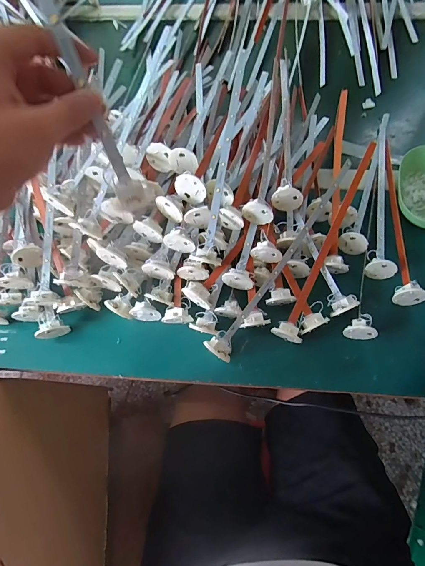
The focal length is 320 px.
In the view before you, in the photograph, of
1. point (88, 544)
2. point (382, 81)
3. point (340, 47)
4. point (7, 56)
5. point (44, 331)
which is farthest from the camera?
point (340, 47)

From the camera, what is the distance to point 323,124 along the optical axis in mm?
495

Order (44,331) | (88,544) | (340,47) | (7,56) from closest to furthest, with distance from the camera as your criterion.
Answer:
(7,56)
(44,331)
(88,544)
(340,47)

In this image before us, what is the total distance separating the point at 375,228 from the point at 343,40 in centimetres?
46.3

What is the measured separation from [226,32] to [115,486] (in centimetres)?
97.8

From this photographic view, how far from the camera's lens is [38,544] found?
0.411m

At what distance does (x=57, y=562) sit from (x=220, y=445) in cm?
26.3

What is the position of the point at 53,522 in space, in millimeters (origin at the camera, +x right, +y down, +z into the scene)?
(-219, 337, 436)

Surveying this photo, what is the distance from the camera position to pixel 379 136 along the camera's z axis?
528 mm

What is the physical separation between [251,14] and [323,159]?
41.5 centimetres

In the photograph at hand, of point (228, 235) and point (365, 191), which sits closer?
point (228, 235)

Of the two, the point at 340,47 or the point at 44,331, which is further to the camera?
the point at 340,47

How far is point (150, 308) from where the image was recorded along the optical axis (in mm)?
410

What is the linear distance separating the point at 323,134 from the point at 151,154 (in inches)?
10.32

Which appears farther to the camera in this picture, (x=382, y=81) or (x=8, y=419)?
(x=382, y=81)

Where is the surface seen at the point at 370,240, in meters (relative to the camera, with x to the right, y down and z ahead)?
(0.218, -0.056, 0.422)

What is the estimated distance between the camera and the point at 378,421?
97.2cm

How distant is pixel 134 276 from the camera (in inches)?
16.11

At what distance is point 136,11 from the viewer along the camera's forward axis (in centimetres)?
77.6

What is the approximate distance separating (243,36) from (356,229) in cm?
49.7

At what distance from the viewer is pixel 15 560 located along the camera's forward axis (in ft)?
1.255

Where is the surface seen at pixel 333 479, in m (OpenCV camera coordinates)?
(0.179, 0.290, 0.425)

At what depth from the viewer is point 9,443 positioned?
419 millimetres
